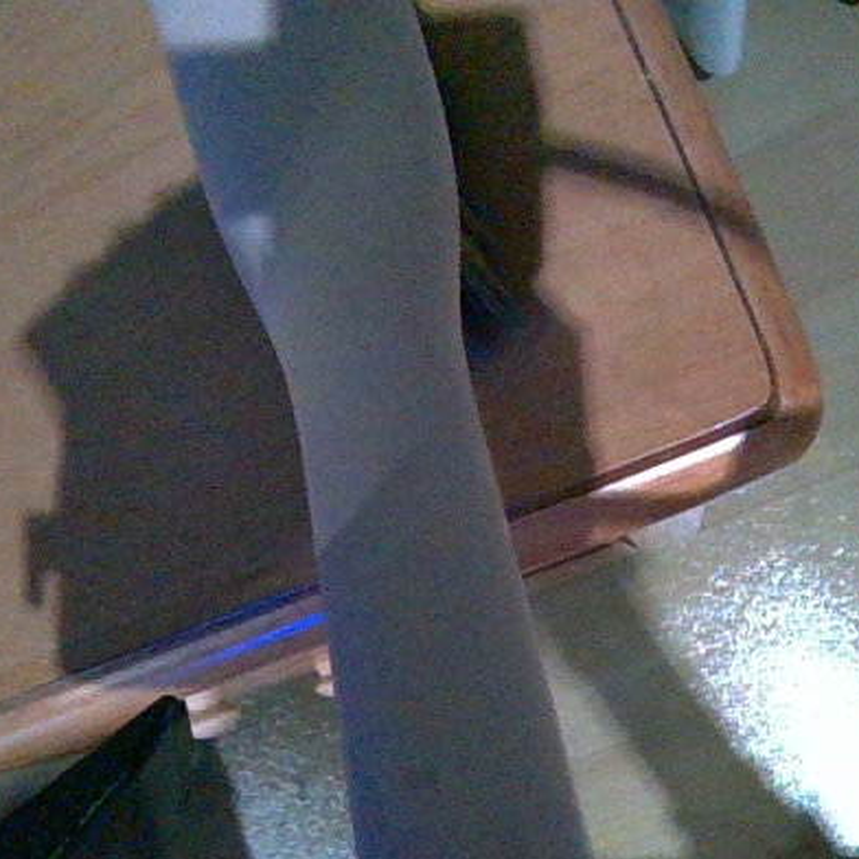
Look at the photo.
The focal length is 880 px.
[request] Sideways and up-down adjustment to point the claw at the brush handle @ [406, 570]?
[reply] left by 0.015m, up by 0.016m
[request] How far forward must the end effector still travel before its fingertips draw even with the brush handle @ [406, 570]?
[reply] 0.009m
